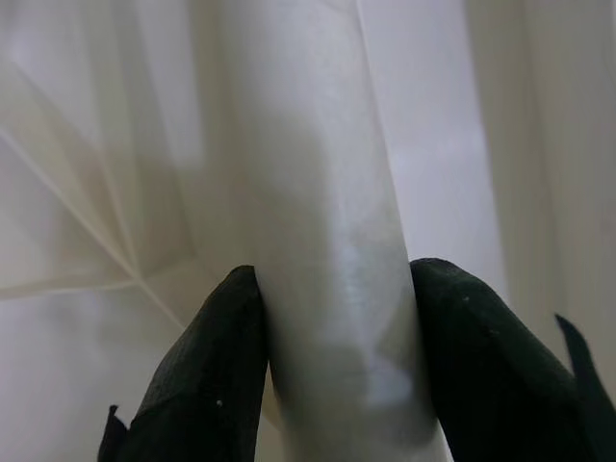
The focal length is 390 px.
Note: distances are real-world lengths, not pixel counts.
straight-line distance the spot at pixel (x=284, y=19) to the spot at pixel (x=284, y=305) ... 54 mm
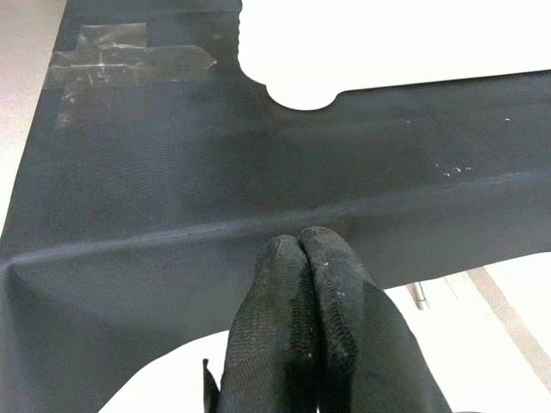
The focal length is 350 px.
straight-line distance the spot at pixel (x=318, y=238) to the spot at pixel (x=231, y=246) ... 131 mm
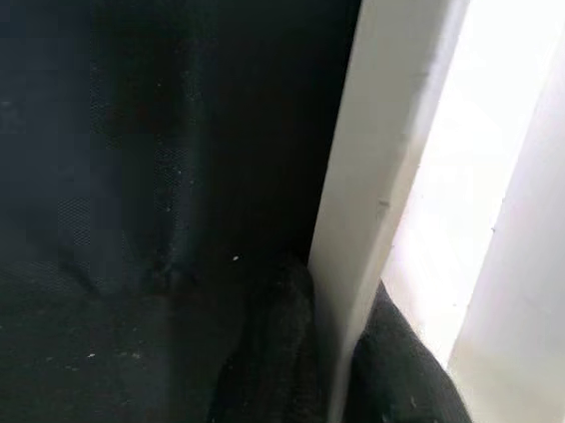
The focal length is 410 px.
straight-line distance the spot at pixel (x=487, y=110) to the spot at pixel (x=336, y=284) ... 85 mm
